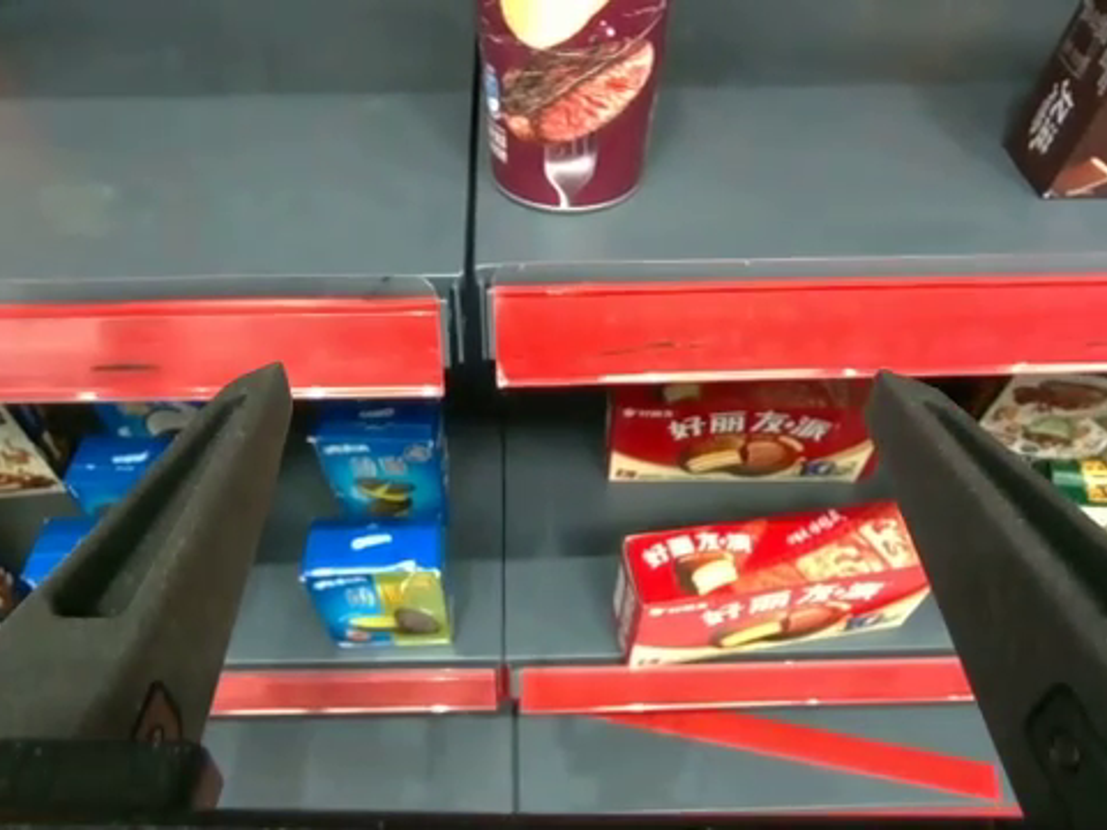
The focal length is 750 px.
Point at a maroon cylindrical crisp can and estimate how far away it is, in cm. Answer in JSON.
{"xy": [570, 49], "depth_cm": 25.8}
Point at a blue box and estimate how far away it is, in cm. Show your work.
Position in the image: (372, 563)
Endpoints: (303, 583), (441, 583)
Apparent size = 441 − 303 = 138 px
True size ≈ 9.5 cm
Depth = focal length × true size / apparent size = 750 × 9.5 / 138 = 51.6 cm
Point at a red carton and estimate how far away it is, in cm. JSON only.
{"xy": [766, 584], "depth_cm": 51.4}
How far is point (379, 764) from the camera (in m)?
0.82
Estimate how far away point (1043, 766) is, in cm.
8.0
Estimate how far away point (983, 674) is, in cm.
9.2
